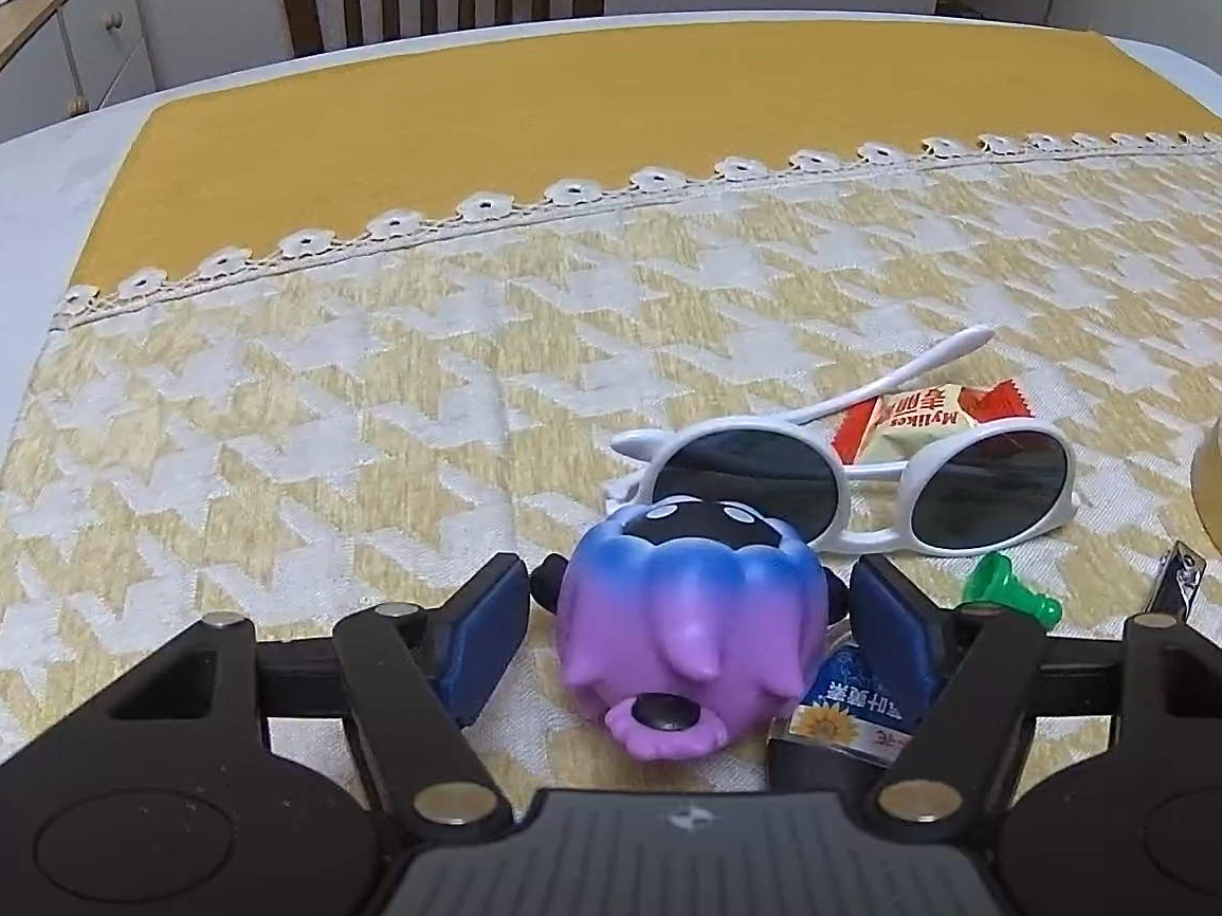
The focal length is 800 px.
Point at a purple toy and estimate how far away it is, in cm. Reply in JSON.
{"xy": [688, 608], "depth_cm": 13.0}
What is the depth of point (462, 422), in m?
0.216
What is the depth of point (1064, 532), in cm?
20.2
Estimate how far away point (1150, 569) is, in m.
0.194
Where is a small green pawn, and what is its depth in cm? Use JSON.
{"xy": [993, 580], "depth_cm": 17.7}
